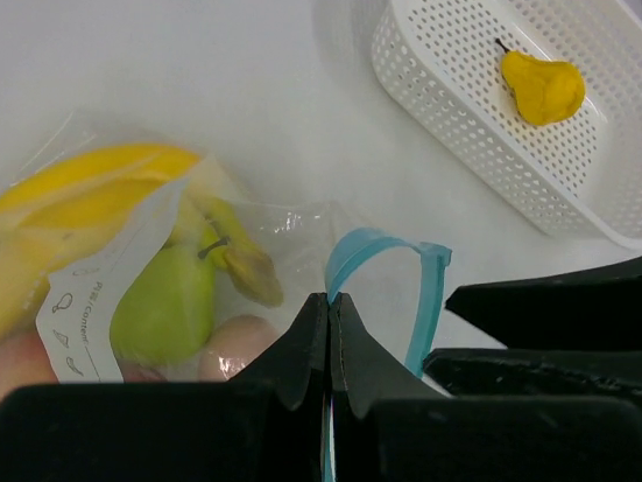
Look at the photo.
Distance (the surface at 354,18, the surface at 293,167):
16.8 centimetres
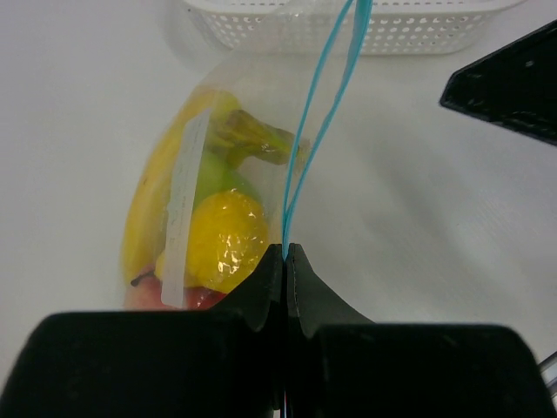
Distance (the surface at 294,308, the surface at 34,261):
37.2 centimetres
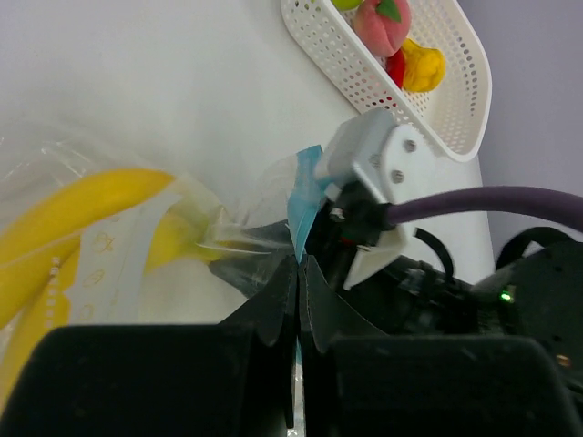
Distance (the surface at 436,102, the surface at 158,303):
53.4 centimetres
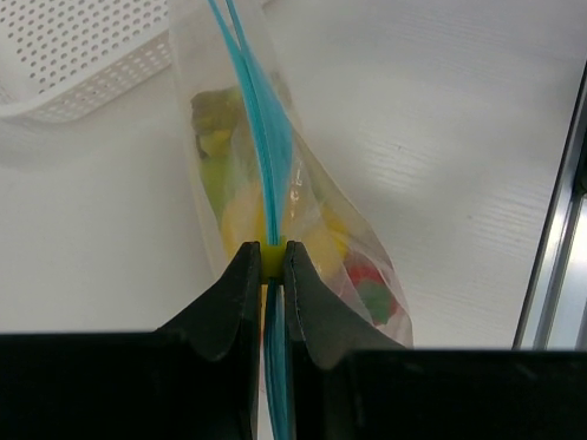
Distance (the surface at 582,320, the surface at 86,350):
42.3 centimetres
